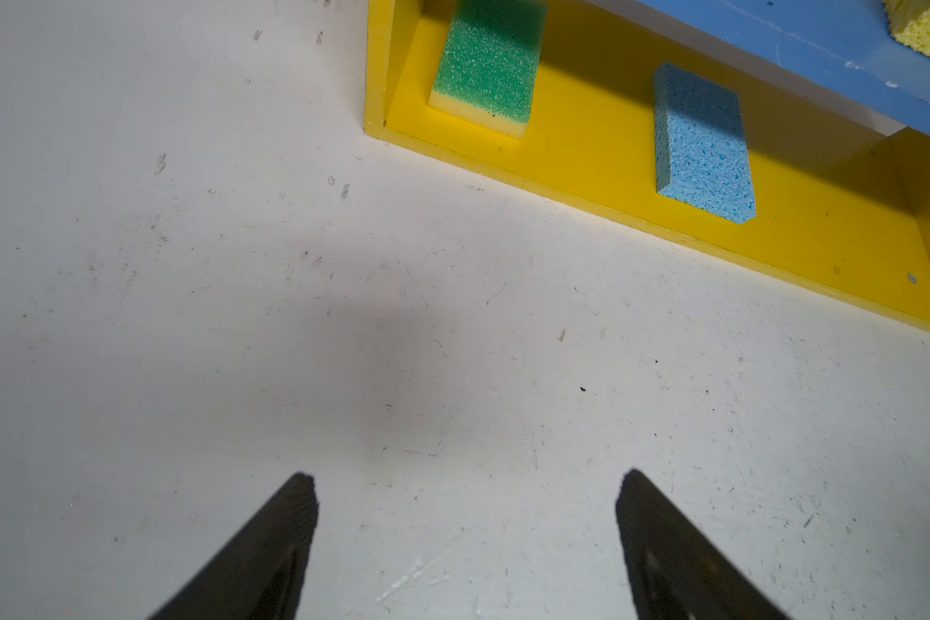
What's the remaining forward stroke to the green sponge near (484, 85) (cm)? 21.6 centimeters.
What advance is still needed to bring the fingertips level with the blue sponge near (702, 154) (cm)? 24.0 centimeters.
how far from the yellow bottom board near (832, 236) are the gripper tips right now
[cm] 39.5 centimeters.
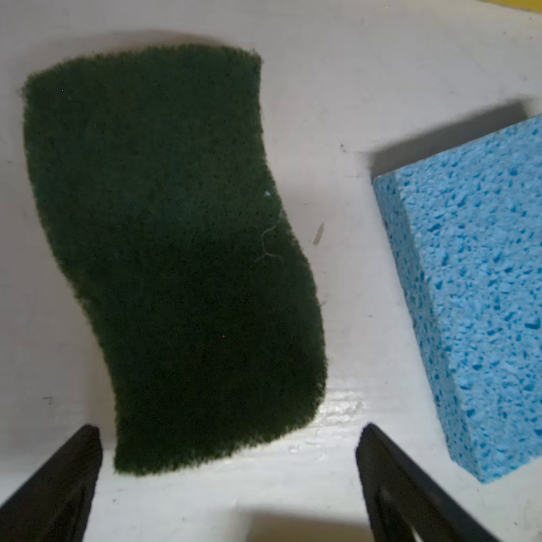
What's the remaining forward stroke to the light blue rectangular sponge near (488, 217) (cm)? 4.4 centimeters.
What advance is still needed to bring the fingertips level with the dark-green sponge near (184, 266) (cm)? 1.4 centimeters.
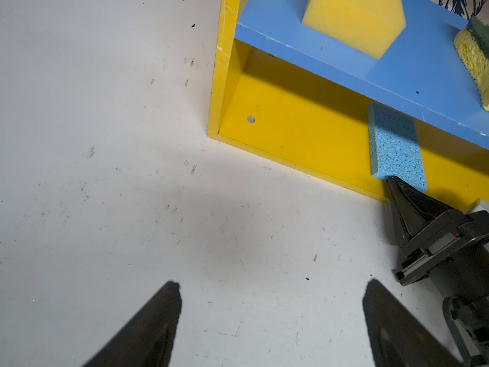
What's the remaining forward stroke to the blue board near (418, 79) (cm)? 14.3 centimeters.
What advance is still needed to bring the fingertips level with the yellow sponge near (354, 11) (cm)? 13.5 centimeters.
